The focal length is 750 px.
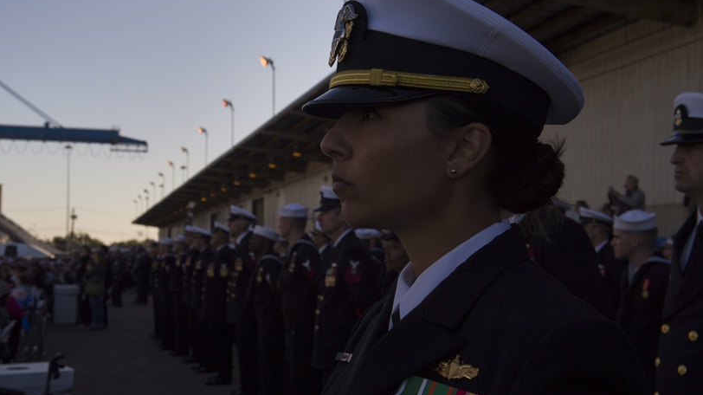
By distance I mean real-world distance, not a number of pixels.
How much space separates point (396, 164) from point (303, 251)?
5861mm

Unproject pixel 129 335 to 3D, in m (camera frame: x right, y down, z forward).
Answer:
(-5.29, 3.29, 17.72)

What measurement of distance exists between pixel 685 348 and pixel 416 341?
208 centimetres

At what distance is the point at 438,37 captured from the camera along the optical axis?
145 cm

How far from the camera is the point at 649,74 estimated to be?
12437 mm

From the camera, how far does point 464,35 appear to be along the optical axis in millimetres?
1444

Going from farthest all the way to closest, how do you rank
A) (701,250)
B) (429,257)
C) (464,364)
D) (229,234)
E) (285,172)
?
(285,172)
(229,234)
(701,250)
(429,257)
(464,364)

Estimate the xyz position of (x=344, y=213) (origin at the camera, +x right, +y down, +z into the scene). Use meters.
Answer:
(-0.02, 0.03, 1.53)

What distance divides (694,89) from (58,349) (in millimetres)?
12586

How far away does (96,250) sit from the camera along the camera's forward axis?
18795 mm

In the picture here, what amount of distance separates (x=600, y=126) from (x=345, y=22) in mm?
13095

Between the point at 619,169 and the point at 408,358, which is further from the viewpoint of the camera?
the point at 619,169

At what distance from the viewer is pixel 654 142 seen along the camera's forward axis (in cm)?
1230

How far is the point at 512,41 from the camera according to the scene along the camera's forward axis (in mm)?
1424

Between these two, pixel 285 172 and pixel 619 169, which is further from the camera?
pixel 285 172

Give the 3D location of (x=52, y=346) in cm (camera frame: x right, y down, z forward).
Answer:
(-624, 312, 1546)

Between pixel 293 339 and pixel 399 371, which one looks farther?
pixel 293 339

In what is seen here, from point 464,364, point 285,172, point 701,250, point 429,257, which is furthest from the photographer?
point 285,172

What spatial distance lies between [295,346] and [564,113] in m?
5.62

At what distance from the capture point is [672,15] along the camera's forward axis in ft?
37.2

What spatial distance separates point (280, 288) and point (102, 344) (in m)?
10.0

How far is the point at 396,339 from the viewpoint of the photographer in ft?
4.48

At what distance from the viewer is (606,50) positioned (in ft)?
43.8
